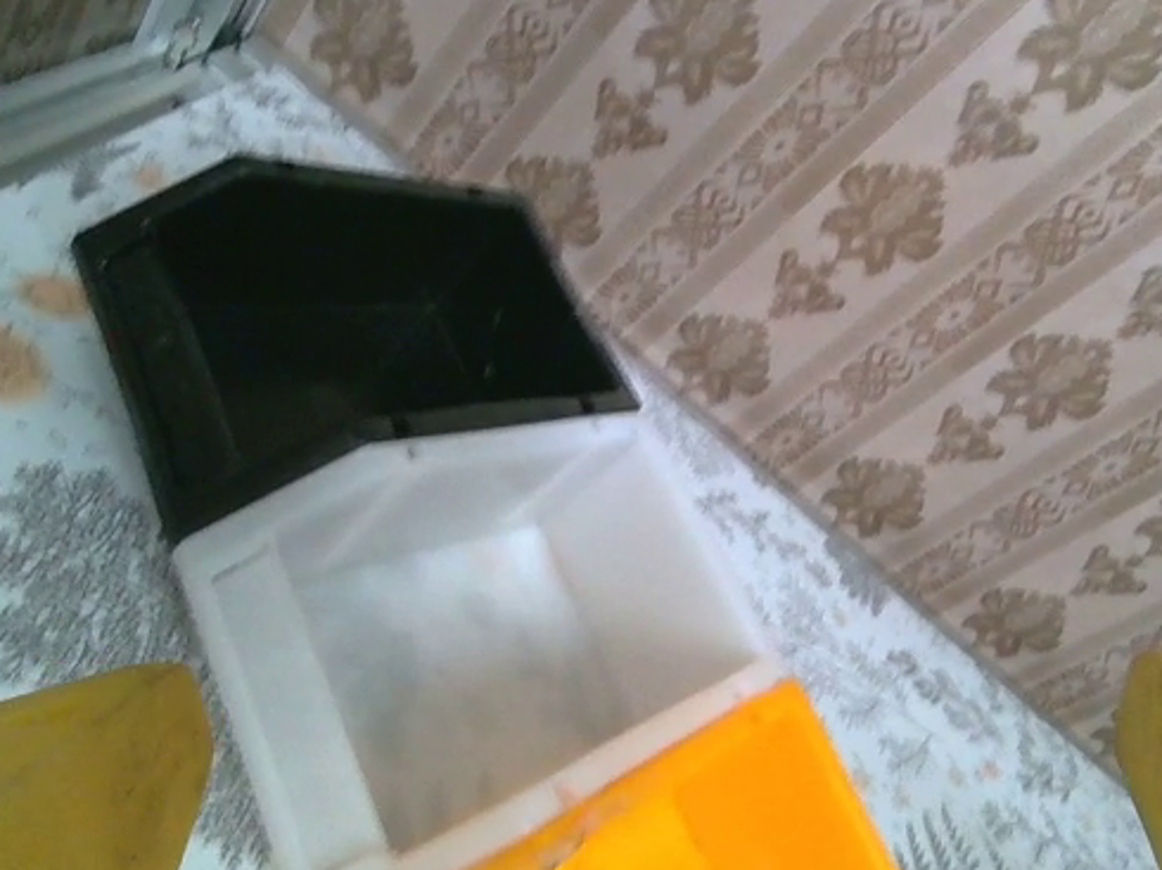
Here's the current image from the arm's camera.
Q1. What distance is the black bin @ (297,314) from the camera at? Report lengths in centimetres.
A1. 40.2 cm

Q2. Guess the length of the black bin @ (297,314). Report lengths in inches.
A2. 7.1 in

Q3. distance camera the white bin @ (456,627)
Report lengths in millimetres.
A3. 363 mm

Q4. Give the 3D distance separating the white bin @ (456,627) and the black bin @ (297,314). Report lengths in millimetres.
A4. 152 mm

